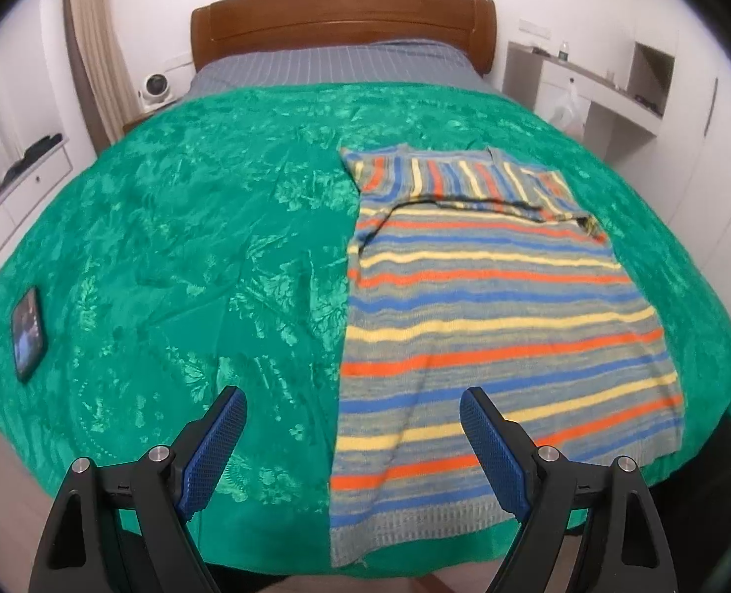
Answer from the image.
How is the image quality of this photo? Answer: The scene is evenly lit and mostly clear, though fine details look a little soft.
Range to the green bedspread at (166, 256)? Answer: 28.6 cm.
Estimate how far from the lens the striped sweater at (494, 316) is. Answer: 23.8 cm.
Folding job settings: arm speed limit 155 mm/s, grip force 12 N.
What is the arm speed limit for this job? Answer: 155 mm/s
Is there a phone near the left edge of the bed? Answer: Yes, there is.
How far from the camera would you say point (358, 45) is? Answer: 121.4 cm.
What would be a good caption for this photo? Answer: Two black grippers reach toward a striped knitted garment spread on a green bed.
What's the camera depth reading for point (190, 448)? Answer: 6.7 cm.
